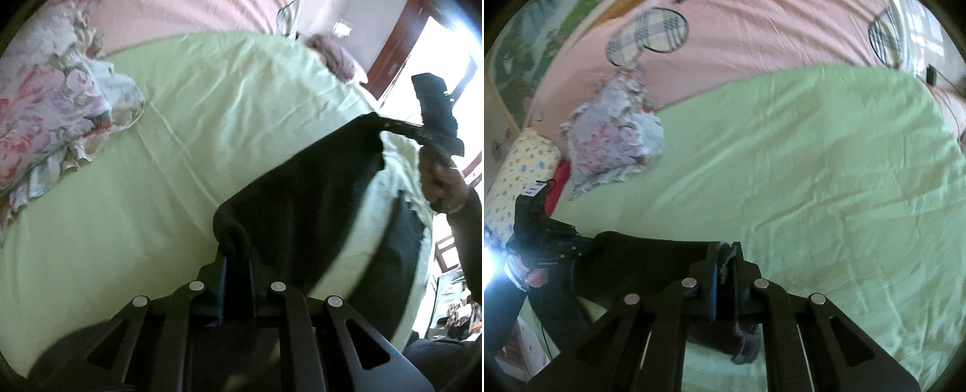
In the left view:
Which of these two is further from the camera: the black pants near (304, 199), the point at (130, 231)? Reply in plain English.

Ranking the black pants near (304, 199) and the point at (130, 231) by depth, the farther comes out as the black pants near (304, 199).

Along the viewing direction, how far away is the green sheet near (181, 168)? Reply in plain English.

Measured from the camera, the green sheet near (181, 168) is 18.8 cm away.

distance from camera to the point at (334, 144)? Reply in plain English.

Looking through the camera, the point at (334, 144) is about 21.3 cm away.

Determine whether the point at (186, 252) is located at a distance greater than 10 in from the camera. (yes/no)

no

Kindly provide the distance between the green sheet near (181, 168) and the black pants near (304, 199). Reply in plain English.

The real-world distance between the green sheet near (181, 168) and the black pants near (304, 199) is approximately 13.2 cm.

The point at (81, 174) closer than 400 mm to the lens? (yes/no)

yes

